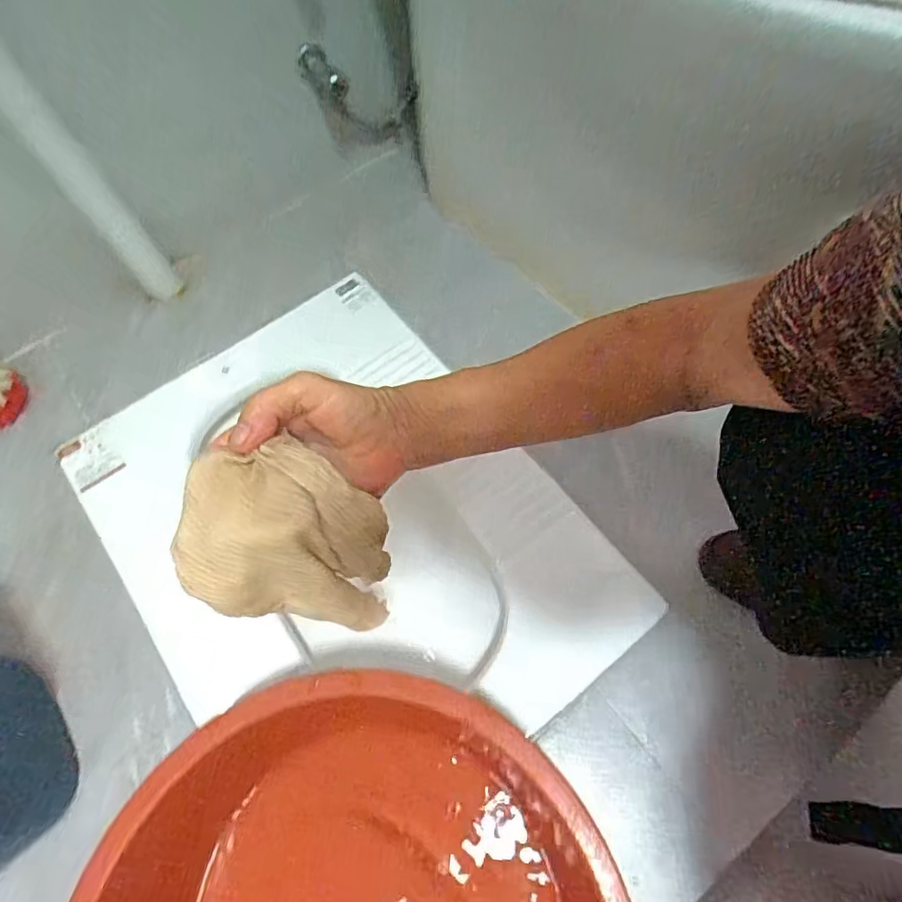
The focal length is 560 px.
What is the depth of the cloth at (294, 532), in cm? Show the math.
Edge pixels: (176, 532), (388, 532)
Real size ≈ 12.3 cm
Size in the image = 388 - 176 = 212 px
Depth = focal length × real size / size in the image = 560 × 12.3 / 212 = 32.5 cm
